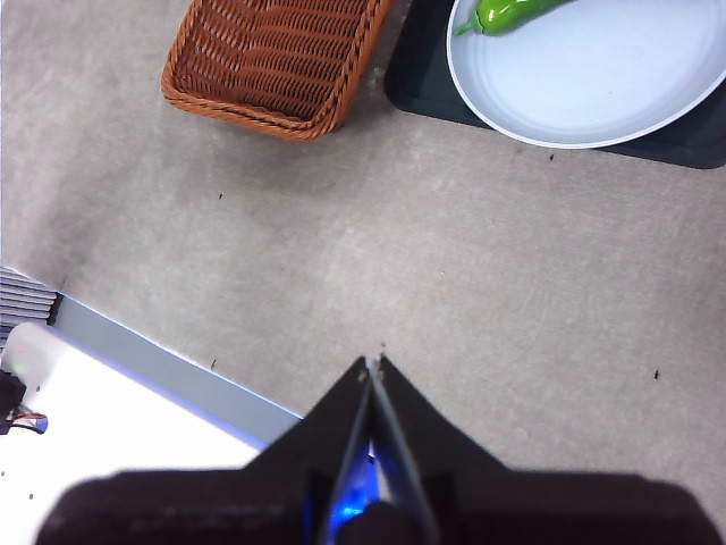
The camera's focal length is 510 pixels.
At what distance from the camera does the surface at x=591, y=51 appear (centimeters)? Leave out the unit. 38.1
What depth would a depth sensor at the camera report for the surface at x=323, y=497 (centimeters)? Leave out the unit. 6.8
Checking: how far is the surface at x=142, y=517 from my camera right now (centimeters)? Leave out the unit. 5.2
Checking: how far is the surface at x=301, y=172 from my camera right now (centimeters)? Leave out the unit. 46.4
Need the closer of the surface at x=702, y=136 and the surface at x=85, y=474 to the camera. surface at x=702, y=136
Please report the distance between the lens and the surface at x=377, y=282. Give it in centimeters. Leave out the unit. 41.6
